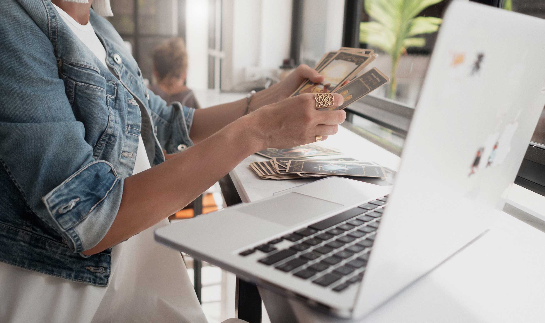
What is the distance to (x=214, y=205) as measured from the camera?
324 centimetres

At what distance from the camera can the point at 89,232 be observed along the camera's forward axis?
59 cm

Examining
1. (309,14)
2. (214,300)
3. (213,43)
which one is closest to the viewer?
(309,14)

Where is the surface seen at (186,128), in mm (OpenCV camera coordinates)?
(-264, -103, 1194)

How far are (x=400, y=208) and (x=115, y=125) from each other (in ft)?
1.93

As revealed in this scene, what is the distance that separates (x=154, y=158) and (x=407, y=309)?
81cm

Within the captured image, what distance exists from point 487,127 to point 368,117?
1.32m

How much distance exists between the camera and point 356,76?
0.92m

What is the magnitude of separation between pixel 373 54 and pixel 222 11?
2450 millimetres

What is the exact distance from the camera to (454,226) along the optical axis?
0.45 m

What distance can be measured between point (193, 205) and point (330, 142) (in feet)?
6.09

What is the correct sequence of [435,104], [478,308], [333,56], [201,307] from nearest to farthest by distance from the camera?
[435,104] → [478,308] → [201,307] → [333,56]

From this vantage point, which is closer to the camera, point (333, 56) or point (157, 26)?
point (333, 56)

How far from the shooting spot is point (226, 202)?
1.17 meters

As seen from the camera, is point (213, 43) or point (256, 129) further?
point (213, 43)

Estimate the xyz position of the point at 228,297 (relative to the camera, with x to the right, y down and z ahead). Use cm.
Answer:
(-22, 68, 195)

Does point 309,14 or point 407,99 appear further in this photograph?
point 309,14

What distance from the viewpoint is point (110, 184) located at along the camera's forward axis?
62 centimetres

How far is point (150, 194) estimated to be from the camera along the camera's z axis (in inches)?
24.8

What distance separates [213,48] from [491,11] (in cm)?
385

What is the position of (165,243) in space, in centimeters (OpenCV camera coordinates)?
(-13, 10, 45)

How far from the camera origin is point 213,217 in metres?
0.52

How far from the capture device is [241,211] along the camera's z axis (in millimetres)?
549
